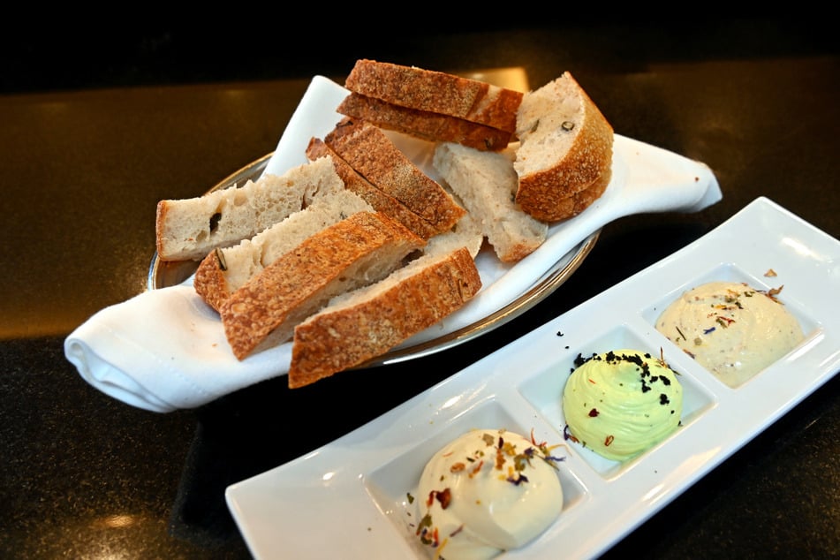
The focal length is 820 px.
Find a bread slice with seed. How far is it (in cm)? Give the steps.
Position in the image: (313, 277)
Endpoints: (224, 332), (401, 224)
Apparent span = √((401 - 224)² + (332 - 224)²) = 207 px
Real span ≈ 9.5 cm
Distance = focal length × real span / apparent span = 820 × 9.5 / 207 = 37.6 cm
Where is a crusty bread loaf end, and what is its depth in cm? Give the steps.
Position in the image: (558, 147)
Endpoints: (546, 219), (571, 74)
Apparent span = √((571 - 546)² + (219 - 74)²) = 147 px
Real span ≈ 7.9 cm
Distance = focal length × real span / apparent span = 820 × 7.9 / 147 = 44.1 cm
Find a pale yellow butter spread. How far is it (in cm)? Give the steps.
Position in the image: (730, 329)
Endpoints: (660, 317), (801, 340)
Apparent span = √((801 - 660)² + (340 - 317)²) = 143 px
Real span ≈ 7.1 cm
Distance = focal length × real span / apparent span = 820 × 7.1 / 143 = 40.7 cm
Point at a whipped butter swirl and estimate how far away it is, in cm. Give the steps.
Position in the image: (488, 495)
Endpoints: (415, 532), (562, 459)
Apparent span = √((562 - 415)² + (532 - 459)²) = 164 px
Real span ≈ 6.8 cm
Distance = focal length × real span / apparent span = 820 × 6.8 / 164 = 34.0 cm
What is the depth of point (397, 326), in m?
0.37
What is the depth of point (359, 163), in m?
0.45
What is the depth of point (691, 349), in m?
0.41
